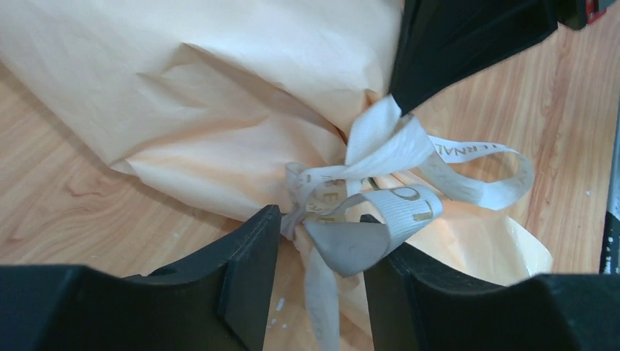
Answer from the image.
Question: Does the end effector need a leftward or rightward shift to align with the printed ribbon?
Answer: right

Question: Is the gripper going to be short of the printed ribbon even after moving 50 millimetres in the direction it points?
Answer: No.

